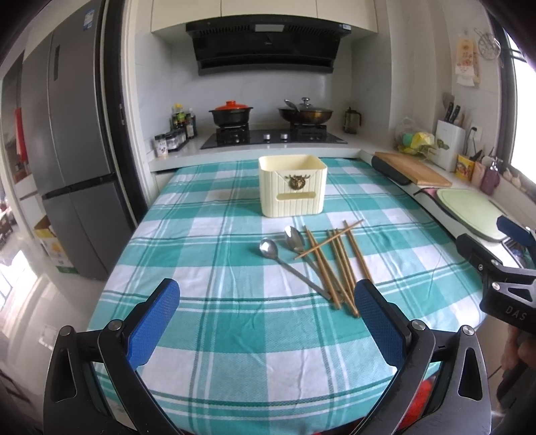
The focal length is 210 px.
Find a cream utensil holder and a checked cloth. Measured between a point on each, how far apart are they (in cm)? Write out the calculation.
Cream utensil holder: pixel (291, 181), depth: about 47.1 cm
Checked cloth: pixel (254, 352), depth: about 24.5 cm
Offset across the image: about 28.3 cm
Depth offset = 47.1 - 24.5 = 22.6 cm
Straight-line distance = sqrt(offset across the image^2 + depth offset^2) = sqrt(28.3^2 + 22.6^2) = 36.2 cm
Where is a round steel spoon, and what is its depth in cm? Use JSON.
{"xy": [268, 248], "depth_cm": 40.4}
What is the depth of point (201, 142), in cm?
108.2
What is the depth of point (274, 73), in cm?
114.0
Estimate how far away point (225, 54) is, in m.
0.924
